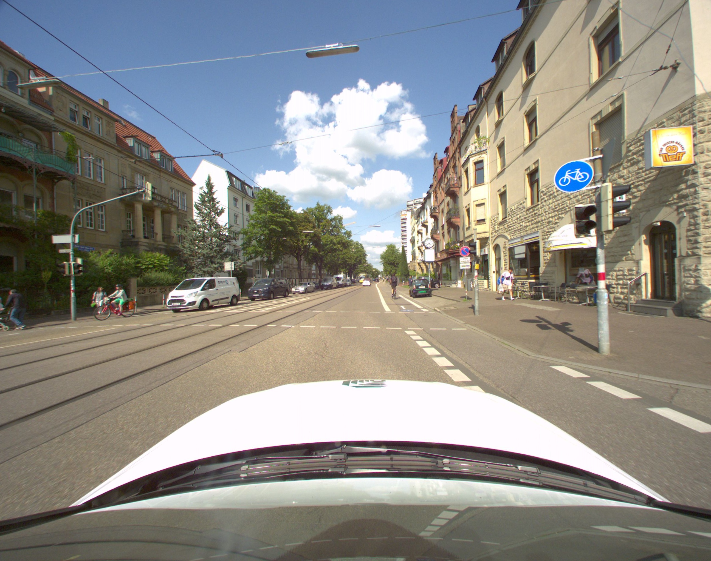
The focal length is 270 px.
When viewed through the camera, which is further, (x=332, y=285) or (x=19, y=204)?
(x=332, y=285)

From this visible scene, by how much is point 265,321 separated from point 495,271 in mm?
17800

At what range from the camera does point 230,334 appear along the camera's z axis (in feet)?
24.8

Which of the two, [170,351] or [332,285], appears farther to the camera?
[332,285]

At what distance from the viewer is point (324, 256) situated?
2170 inches

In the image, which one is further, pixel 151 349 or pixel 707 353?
pixel 151 349

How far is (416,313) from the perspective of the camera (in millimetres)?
11579

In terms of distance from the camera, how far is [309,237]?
40.1 metres

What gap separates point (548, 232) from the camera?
13544 mm

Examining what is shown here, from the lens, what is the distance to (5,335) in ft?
30.9

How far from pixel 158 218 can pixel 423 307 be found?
26.8 meters

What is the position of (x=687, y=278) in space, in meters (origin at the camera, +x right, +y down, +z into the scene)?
(9.01, -0.02, 7.34)

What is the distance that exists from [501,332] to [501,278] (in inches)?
342

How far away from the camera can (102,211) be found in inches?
890

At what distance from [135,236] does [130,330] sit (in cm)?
1989

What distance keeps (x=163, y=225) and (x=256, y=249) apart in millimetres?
9735

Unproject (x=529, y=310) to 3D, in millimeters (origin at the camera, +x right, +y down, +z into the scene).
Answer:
(6297, 1147, 9890)

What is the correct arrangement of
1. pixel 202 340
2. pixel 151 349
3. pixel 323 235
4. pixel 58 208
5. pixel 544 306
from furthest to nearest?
pixel 323 235 → pixel 58 208 → pixel 544 306 → pixel 202 340 → pixel 151 349

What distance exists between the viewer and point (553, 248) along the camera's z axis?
11420 millimetres

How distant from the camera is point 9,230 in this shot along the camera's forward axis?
16777mm

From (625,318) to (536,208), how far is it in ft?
29.4

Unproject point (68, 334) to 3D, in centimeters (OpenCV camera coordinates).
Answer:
(-944, 178, 860)

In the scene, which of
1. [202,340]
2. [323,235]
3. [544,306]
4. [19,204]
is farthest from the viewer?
[323,235]
